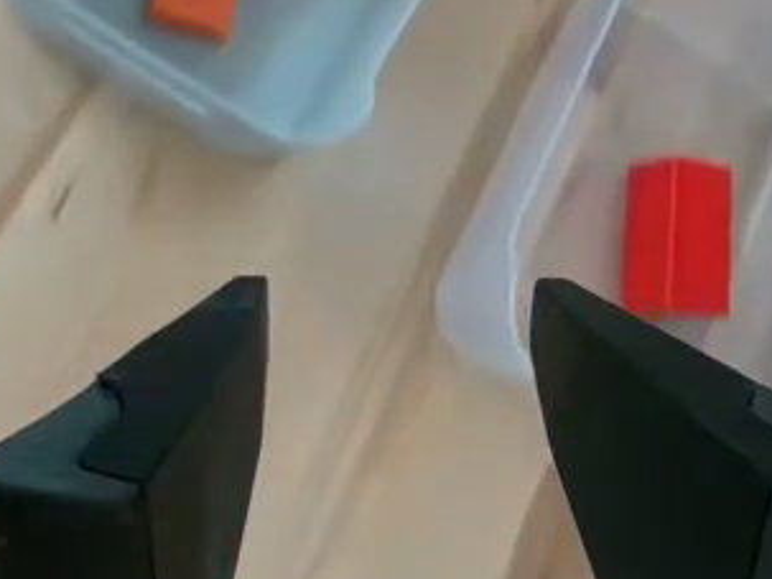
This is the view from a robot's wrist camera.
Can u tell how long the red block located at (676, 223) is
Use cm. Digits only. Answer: 6.1
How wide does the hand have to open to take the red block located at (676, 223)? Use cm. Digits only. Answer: 4.0
